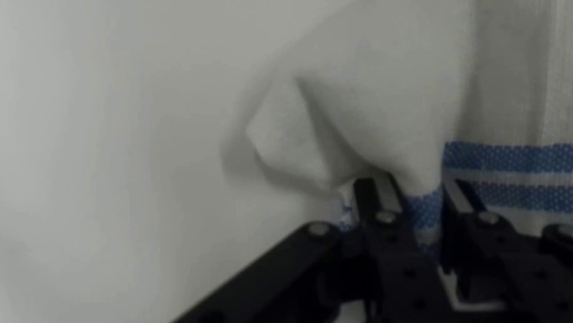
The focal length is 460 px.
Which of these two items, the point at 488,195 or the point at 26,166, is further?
the point at 26,166

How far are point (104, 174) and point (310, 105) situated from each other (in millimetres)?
88

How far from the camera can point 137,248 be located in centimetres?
19.0

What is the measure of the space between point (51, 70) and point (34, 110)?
0.056 feet

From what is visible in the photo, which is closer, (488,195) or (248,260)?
(488,195)

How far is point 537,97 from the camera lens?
13.8 centimetres

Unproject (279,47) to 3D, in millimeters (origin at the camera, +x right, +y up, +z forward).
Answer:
(-2, 43, 175)

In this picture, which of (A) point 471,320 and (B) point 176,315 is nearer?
(A) point 471,320

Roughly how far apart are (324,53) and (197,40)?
0.181 feet

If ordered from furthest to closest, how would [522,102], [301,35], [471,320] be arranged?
[301,35]
[522,102]
[471,320]

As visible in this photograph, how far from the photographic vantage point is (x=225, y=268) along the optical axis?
0.613ft

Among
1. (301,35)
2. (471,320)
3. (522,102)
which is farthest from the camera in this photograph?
(301,35)

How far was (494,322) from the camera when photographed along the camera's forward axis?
91 millimetres

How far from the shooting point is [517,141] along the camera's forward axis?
5.72 inches

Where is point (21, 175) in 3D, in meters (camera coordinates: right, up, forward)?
(-0.103, -0.005, 0.191)

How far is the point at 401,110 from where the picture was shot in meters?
0.146

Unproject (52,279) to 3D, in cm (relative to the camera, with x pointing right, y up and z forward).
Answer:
(-9.3, -4.7, 19.5)

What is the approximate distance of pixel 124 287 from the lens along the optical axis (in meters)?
0.192

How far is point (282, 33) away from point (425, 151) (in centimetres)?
7.0

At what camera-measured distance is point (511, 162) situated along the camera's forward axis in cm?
14.8

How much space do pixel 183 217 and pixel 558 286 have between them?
0.442 feet

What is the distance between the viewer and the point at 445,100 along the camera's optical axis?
0.483 ft
